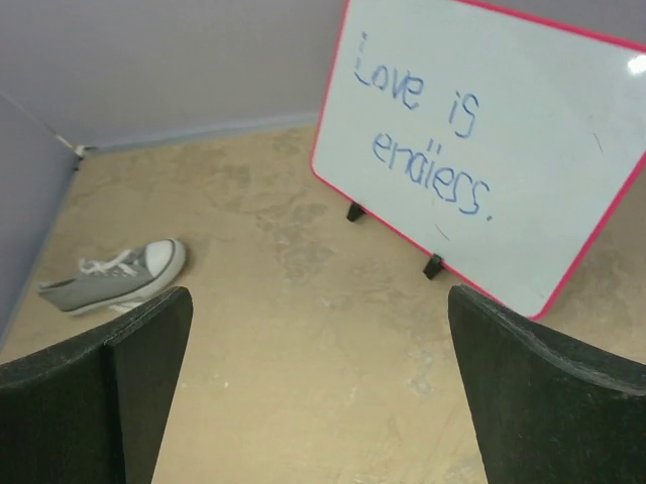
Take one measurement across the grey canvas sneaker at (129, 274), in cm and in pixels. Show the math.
True size ≈ 25.2 cm
Edges: (41, 296), (184, 262)
Size in the image = sqrt((184 - 41)^2 + (296 - 262)^2) = 147 px
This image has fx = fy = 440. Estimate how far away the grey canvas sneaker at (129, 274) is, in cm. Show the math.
Distance from the camera = focal length * true size / size in the image = 440 * 25.2 / 147 = 75.4 cm
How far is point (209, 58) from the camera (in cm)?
74.2
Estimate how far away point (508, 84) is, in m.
0.467
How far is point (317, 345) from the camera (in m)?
0.613
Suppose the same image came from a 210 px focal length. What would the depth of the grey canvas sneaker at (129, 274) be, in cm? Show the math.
Distance from the camera = focal length * true size / size in the image = 210 * 25.2 / 147 = 36.0 cm
